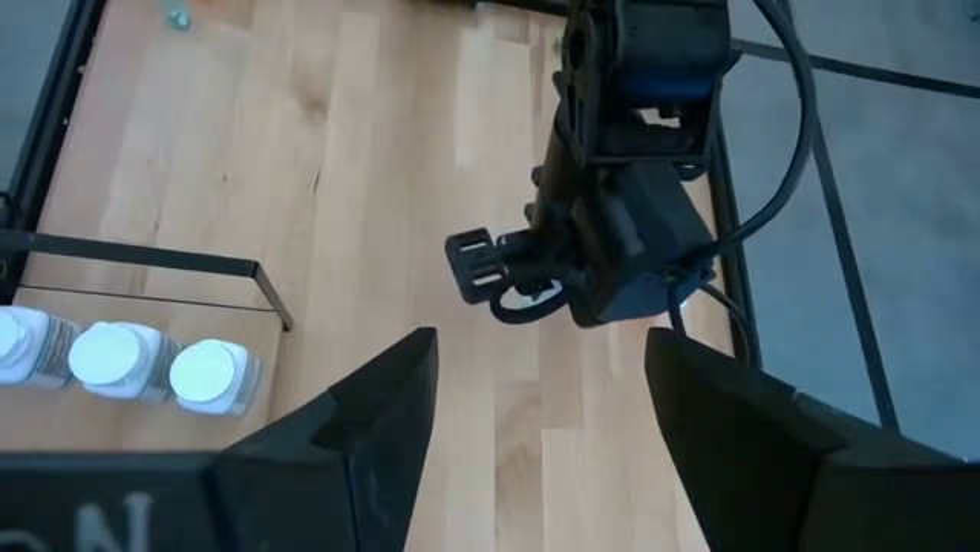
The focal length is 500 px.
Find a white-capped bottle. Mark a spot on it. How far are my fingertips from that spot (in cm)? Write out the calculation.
Where the fingertips would meet: pixel (535, 358), depth ≈ 10.9 cm
White-capped bottle: pixel (39, 335), depth ≈ 32.7 cm
Forward = object depth - fingertip depth = 32.7 - 10.9 = 21.8 cm
Right of the fingertips ≈ -30.8 cm
Down from the fingertips ≈ 2.3 cm
Total distance = √(forward² + right² + down²) = √(21.8² + (-30.8)² + 2.3²) = 37.8 cm
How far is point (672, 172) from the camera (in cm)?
26.1
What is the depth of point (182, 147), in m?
0.496
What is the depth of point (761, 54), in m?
2.090
